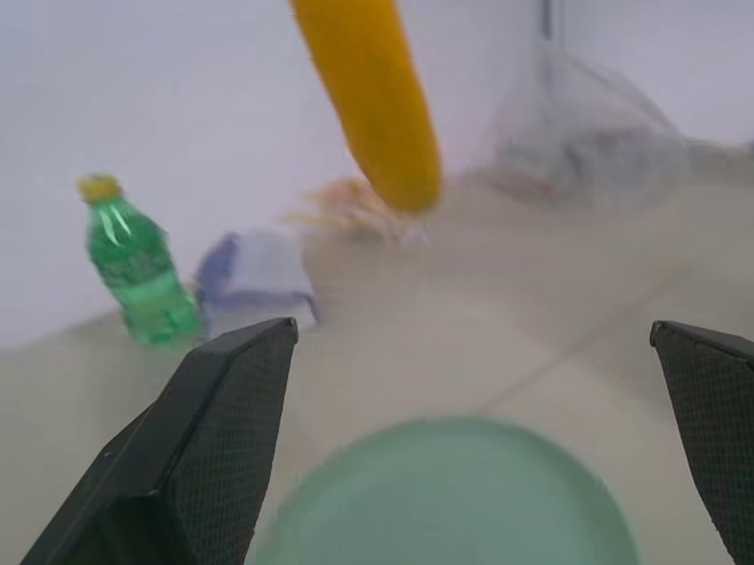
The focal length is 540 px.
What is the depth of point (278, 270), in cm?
52.2
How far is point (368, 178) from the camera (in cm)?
24.2
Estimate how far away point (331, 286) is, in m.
0.58
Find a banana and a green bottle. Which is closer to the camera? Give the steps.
Banana: at (368, 87), depth ≈ 20.1 cm
Green bottle: at (134, 259), depth ≈ 49.0 cm
Compare the depths: 20.1 < 49.0
Answer: banana
